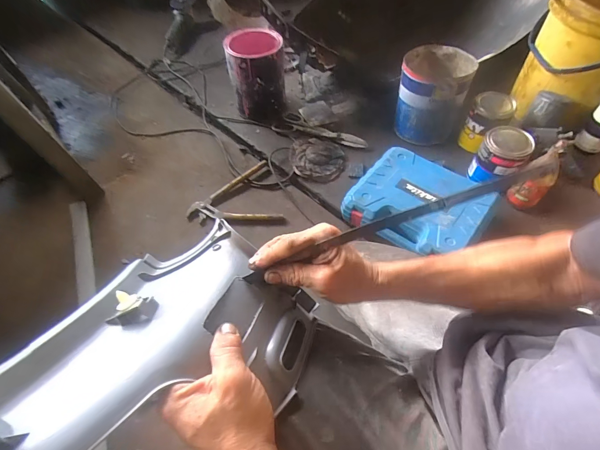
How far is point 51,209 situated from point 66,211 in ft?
0.128

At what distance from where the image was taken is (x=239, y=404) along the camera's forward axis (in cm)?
23.7

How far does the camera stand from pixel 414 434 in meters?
0.297

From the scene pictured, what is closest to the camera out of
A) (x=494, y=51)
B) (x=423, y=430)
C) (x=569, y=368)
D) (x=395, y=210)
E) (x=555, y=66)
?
(x=569, y=368)

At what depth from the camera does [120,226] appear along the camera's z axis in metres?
0.820

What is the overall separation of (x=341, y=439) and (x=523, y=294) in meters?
0.234

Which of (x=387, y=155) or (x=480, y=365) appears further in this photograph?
(x=387, y=155)

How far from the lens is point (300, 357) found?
12.61 inches

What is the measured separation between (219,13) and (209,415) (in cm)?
128.2

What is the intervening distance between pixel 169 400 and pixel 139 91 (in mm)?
1150

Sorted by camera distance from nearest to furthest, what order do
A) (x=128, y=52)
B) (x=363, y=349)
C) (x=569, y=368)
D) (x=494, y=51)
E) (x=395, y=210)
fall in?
(x=569, y=368)
(x=363, y=349)
(x=395, y=210)
(x=494, y=51)
(x=128, y=52)

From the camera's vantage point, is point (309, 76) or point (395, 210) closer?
point (395, 210)

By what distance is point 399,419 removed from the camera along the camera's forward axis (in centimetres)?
30.5

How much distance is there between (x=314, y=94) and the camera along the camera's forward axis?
102.0cm

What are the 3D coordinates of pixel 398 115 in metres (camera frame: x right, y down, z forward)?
(0.272, -0.302, 0.900)

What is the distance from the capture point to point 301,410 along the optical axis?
29.1cm

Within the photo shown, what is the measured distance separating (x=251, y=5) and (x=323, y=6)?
0.339 m

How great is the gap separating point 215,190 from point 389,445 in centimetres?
72.0

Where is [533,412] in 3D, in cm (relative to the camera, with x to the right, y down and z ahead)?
(16.8, 13.5, 23.4)

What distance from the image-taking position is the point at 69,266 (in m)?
0.850

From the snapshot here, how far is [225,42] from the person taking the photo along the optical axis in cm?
87.6

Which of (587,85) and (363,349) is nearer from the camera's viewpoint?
(363,349)

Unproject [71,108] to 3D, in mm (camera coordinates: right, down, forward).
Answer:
(-772, -395, 1101)
